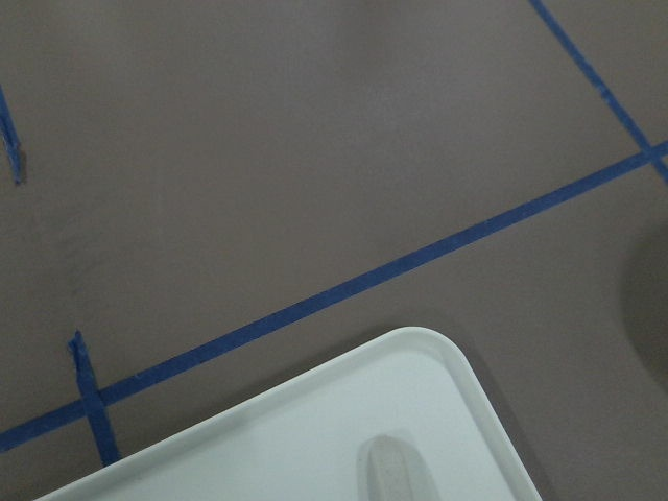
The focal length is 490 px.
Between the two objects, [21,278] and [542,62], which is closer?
[21,278]

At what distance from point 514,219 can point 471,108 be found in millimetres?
87

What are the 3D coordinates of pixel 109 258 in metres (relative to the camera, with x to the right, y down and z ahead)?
(-0.135, 0.003, 0.292)

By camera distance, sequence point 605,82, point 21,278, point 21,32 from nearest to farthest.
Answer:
point 21,278, point 21,32, point 605,82

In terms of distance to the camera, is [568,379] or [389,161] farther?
[389,161]

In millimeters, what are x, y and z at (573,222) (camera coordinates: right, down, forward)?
(159, -20, 323)

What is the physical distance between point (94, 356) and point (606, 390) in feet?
0.985

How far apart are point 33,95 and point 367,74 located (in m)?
0.226

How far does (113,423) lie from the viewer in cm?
26.4

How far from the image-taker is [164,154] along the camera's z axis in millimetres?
315

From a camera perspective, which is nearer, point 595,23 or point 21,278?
point 21,278

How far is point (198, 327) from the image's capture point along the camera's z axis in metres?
0.283

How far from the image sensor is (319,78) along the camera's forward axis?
0.342 m

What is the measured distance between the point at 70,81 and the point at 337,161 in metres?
0.188

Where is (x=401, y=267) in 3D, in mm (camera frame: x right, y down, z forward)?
(42, 9, 304)

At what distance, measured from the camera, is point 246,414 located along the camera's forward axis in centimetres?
26.6

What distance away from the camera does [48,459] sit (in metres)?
0.256

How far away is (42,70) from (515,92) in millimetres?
330

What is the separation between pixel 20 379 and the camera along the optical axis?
0.877ft

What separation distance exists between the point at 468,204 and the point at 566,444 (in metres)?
0.155

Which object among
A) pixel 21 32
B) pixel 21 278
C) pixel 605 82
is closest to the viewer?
pixel 21 278

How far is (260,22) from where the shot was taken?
1.161ft

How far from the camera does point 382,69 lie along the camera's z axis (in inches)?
13.74
